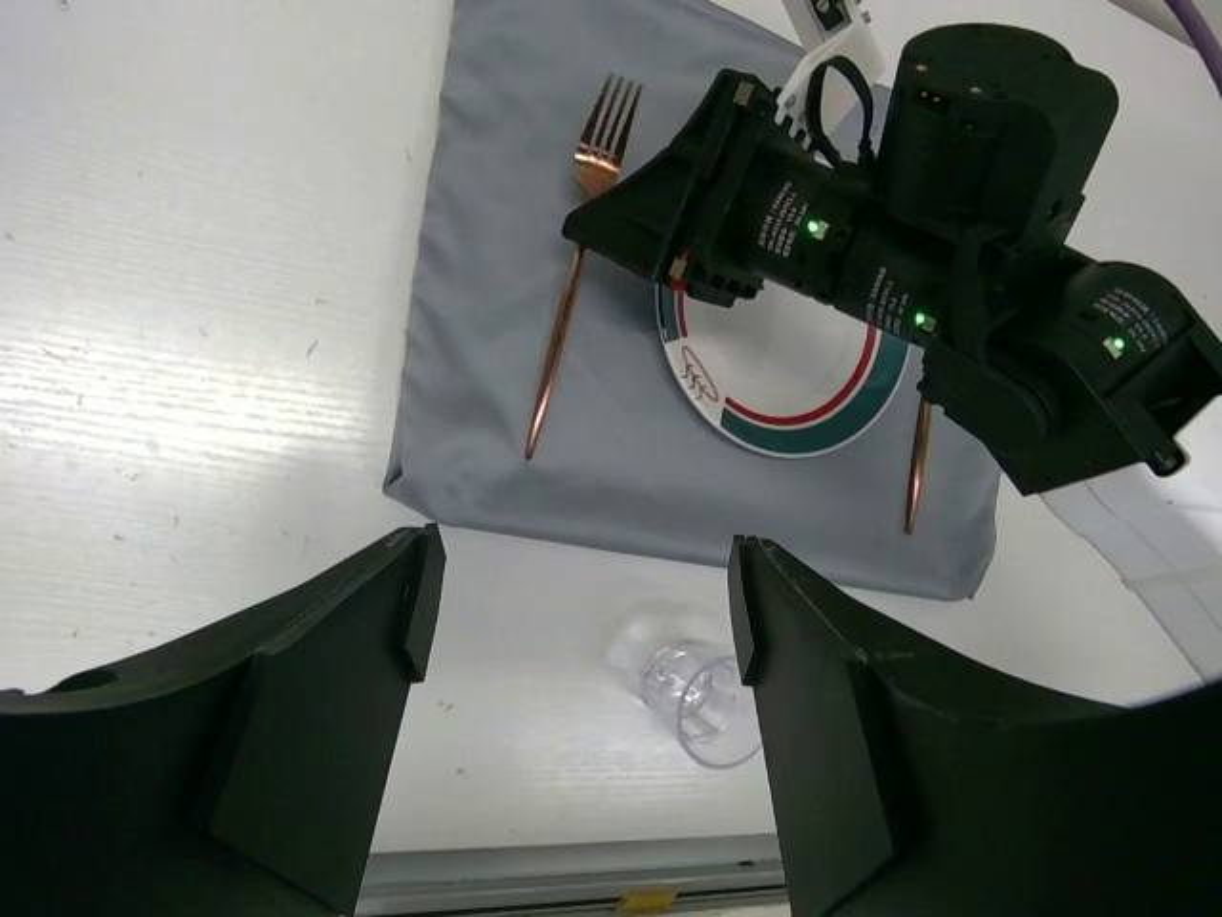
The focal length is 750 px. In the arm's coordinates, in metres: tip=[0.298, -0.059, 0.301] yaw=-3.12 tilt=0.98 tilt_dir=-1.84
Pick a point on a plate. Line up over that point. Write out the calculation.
Plate: pixel (791, 377)
Where the gripper would land: (396, 512)
Error right in the picture ≈ 0.256 m
Error up in the picture ≈ 0.090 m
Picture right, in the arm's axes = (cos(yaw), sin(yaw)) = (cos(-3.12), sin(-3.12)) = (-1.000, -0.022)
Picture up, in the arm's axes = (-sin(yaw), cos(yaw)) = (0.022, -1.000)
Move = error right × picture right + error up × picture up = 0.256 × (-1.000, -0.022) + 0.090 × (0.022, -1.000) = (-0.254, -0.096) m
Target = tip + move = (0.298, -0.059) + (-0.254, -0.096) = (0.044, -0.155) m
Distance to move = √((-0.254)² + (-0.096)²) = 0.272 m
Lined up before moving (within 0.02 m)? 0.272 ≥ 0.02, so no
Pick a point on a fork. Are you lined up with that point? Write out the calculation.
Fork: pixel (604, 134)
Where the gripper would land: (396, 512)
Error right in the picture ≈ 0.106 m
Error up in the picture ≈ 0.216 m
Picture right, in the arm's axes = (cos(yaw), sin(yaw)) = (cos(-3.12), sin(-3.12)) = (-1.000, -0.022)
Picture up, in the arm's axes = (-sin(yaw), cos(yaw)) = (0.022, -1.000)
Move = error right × picture right + error up × picture up = 0.106 × (-1.000, -0.022) + 0.216 × (0.022, -1.000) = (-0.101, -0.218) m
Target = tip + move = (0.298, -0.059) + (-0.101, -0.218) = (0.197, -0.277) m
Distance to move = √((-0.101)² + (-0.218)²) = 0.240 m
Lined up (within 0.02 m)? 0.240 ≥ 0.02, so no
